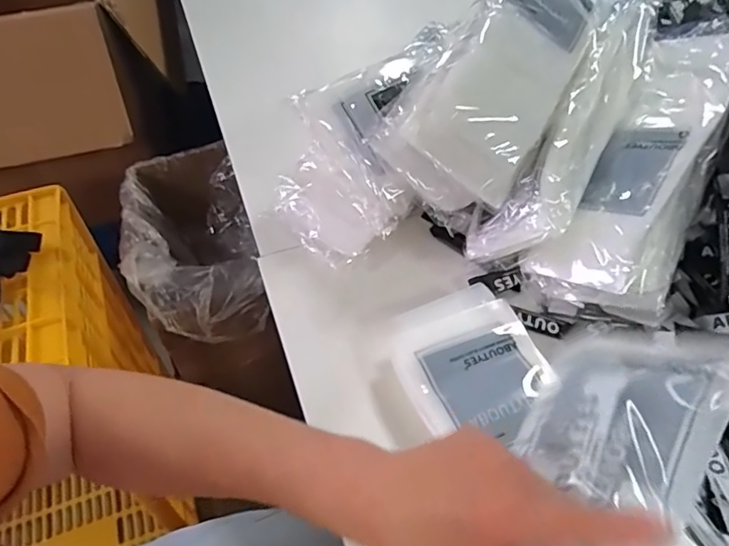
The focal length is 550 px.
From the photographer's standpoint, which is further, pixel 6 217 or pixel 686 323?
pixel 6 217

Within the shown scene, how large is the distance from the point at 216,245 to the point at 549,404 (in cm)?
75.5

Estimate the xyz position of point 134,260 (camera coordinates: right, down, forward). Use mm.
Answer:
(-304, -16, 722)

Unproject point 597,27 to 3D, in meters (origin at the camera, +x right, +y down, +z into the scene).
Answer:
(0.255, -0.270, 0.601)

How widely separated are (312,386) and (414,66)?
36.6 cm

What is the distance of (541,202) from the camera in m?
0.484

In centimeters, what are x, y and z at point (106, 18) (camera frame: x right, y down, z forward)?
(-41.1, -40.6, 85.3)

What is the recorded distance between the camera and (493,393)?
1.517 ft

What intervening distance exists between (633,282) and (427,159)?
21.1 centimetres

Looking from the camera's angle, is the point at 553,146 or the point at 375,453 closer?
the point at 375,453

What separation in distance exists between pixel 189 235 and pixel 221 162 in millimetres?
151

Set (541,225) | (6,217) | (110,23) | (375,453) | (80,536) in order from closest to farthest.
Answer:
(375,453) → (541,225) → (80,536) → (6,217) → (110,23)

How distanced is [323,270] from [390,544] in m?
0.335

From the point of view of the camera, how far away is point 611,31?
0.596m

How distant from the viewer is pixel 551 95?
1.794ft

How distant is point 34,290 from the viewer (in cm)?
65.9

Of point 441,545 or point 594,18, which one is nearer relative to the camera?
point 441,545

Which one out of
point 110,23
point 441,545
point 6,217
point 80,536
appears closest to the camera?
point 441,545

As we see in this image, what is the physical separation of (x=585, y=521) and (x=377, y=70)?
18.63 inches

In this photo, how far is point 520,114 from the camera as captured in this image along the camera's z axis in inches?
20.67

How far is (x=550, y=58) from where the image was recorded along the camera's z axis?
0.556 m

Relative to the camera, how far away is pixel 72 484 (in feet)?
1.879

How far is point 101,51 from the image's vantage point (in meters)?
0.908
